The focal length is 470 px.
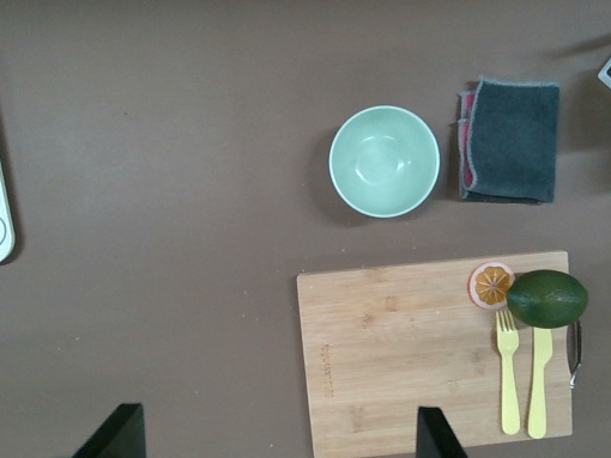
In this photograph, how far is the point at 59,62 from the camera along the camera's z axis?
55.0cm

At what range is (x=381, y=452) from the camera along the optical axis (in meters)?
0.565

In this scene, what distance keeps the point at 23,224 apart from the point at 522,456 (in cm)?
69.0

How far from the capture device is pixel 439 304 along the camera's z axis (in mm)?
552

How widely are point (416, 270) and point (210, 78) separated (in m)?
0.333

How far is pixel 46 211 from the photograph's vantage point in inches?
22.08

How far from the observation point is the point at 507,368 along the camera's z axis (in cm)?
55.4

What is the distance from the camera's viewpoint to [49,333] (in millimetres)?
569

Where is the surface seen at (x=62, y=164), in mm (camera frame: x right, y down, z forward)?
(-288, -77, 558)

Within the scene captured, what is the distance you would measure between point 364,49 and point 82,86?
33.3cm

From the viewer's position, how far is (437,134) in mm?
554

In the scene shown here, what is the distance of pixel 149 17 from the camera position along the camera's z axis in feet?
1.795

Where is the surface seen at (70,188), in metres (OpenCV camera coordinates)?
(-0.281, -0.048, 0.559)

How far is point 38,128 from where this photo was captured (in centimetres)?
55.5

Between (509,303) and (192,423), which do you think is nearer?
(509,303)

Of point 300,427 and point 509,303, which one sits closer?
point 509,303

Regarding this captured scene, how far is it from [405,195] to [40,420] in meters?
0.529

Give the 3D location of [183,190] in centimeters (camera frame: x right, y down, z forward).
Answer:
(-14.5, -4.5, 55.9)

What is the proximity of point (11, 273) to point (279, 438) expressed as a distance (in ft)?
1.274

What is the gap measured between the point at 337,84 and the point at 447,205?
0.640ft
